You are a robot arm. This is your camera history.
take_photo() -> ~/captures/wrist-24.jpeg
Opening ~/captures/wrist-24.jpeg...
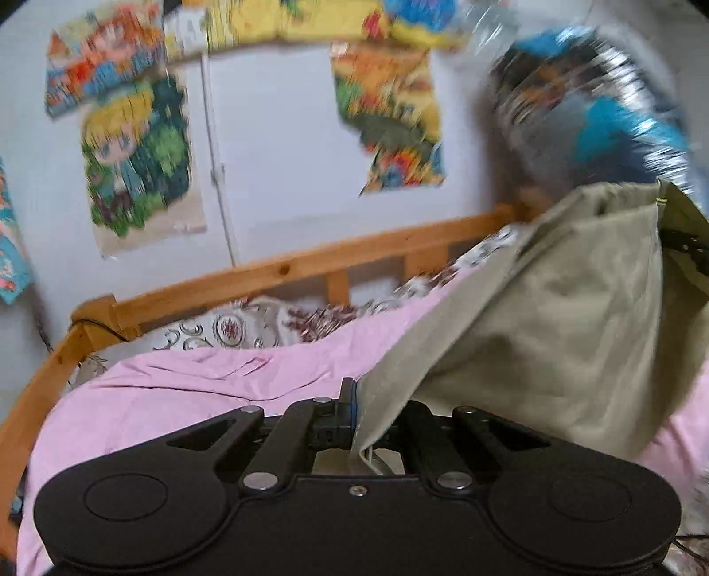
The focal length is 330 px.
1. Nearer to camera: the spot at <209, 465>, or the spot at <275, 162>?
the spot at <209, 465>
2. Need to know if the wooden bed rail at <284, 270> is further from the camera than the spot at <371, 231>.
no
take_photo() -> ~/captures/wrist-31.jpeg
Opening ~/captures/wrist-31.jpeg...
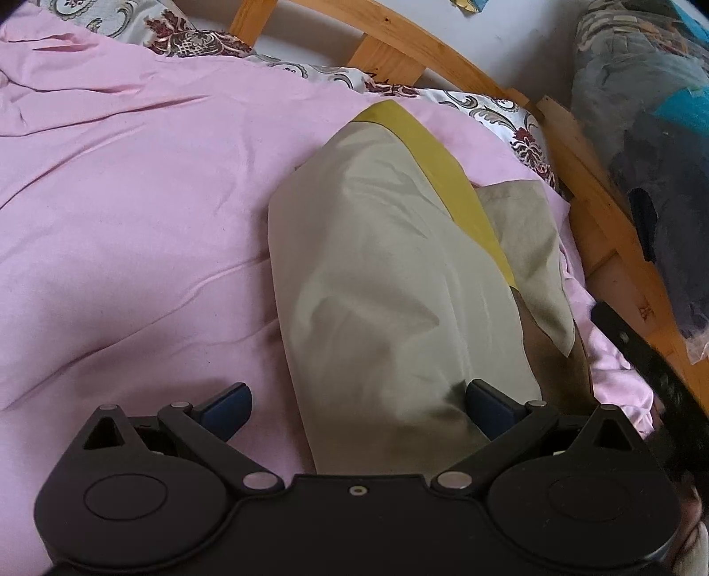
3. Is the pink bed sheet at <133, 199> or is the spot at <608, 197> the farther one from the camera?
the spot at <608, 197>
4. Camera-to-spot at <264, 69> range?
31.6 cm
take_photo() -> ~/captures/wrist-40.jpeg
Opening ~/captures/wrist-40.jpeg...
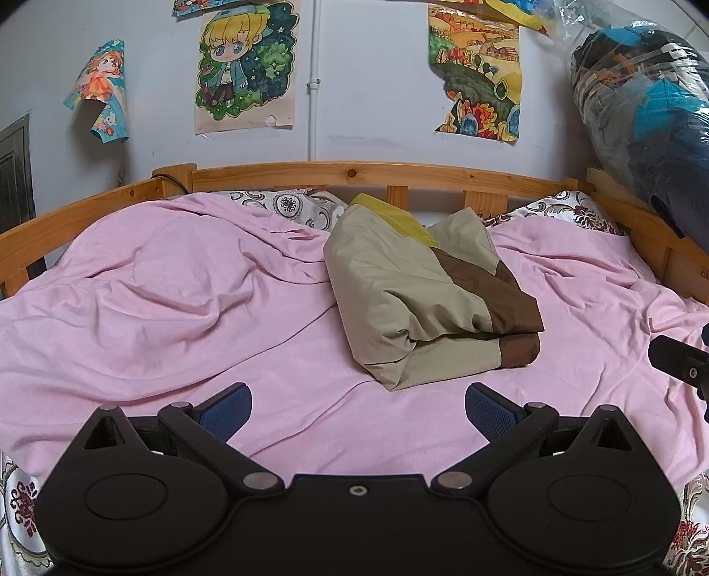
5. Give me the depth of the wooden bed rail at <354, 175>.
72.0 cm
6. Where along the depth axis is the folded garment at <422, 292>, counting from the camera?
34.6 cm
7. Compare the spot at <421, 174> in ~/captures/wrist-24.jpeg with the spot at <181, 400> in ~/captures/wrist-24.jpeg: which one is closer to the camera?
the spot at <181, 400> in ~/captures/wrist-24.jpeg
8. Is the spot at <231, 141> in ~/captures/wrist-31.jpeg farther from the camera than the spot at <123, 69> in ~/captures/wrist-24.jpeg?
no
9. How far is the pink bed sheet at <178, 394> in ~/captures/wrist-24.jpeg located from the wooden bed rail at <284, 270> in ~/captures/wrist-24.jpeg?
34.9 cm
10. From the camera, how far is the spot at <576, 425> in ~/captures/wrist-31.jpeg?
7.8 cm
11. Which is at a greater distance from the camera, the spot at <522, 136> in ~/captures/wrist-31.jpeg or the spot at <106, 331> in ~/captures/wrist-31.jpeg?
the spot at <522, 136> in ~/captures/wrist-31.jpeg
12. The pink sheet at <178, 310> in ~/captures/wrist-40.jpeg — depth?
34.3 cm
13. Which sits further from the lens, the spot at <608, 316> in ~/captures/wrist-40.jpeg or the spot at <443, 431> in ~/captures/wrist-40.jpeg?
the spot at <608, 316> in ~/captures/wrist-40.jpeg
